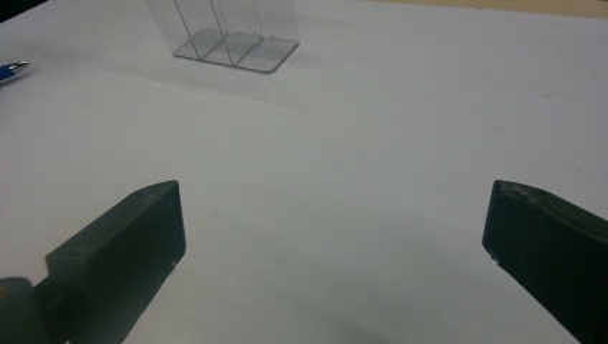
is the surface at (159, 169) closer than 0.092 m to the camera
no
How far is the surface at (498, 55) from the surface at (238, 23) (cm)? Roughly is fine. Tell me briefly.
The distance of the surface at (498, 55) from the surface at (238, 23) is about 22 cm.
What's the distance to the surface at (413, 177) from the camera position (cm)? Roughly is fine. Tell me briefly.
The camera sees the surface at (413, 177) at a depth of 19 cm.
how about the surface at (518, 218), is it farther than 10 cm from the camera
no
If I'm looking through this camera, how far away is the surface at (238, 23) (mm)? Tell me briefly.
The distance between the lens and the surface at (238, 23) is 254 mm.
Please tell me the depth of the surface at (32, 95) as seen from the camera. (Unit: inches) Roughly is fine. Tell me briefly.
Relative to the camera, the surface at (32, 95) sits at a depth of 12 in.
